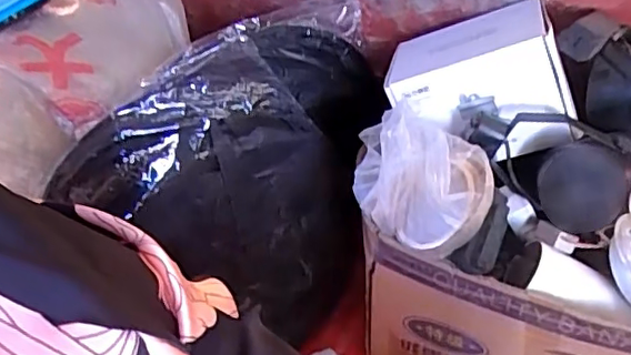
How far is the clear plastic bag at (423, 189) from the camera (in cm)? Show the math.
Edge pixels: (359, 135), (486, 215)
Real span ≈ 16.5 cm
Apparent span = √((486 - 359)² + (215 - 135)²) = 150 px
Focal length ≈ 630 px
Distance from the camera = focal length × real span / apparent span = 630 × 16.5 / 150 = 69.3 cm
